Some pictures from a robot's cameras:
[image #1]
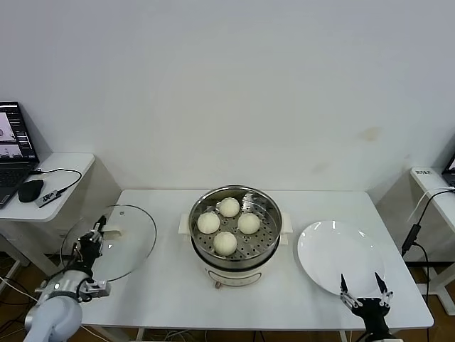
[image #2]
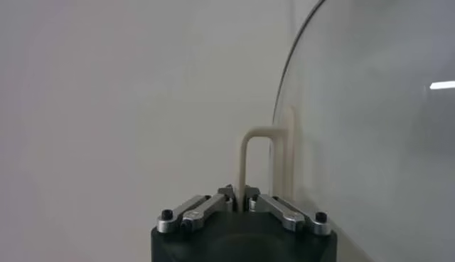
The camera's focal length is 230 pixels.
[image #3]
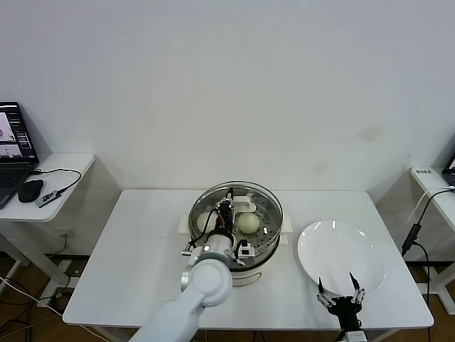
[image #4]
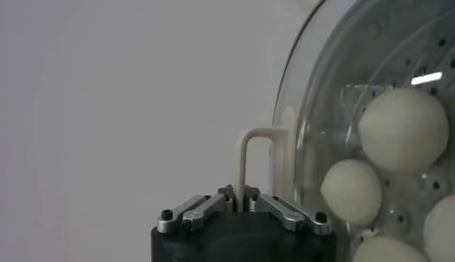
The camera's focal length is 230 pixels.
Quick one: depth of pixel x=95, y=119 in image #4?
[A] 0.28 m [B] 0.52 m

B

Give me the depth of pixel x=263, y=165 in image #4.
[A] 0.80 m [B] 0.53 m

B

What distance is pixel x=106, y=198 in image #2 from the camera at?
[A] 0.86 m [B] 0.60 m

B

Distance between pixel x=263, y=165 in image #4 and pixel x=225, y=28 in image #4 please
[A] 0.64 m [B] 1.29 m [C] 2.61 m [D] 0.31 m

D

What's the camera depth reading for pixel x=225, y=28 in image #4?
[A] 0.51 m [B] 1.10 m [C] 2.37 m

A

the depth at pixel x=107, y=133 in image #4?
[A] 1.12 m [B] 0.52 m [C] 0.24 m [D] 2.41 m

B

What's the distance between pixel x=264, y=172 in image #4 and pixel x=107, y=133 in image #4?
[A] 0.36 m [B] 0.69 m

A

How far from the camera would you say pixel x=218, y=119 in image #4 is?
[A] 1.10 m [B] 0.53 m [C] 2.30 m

B

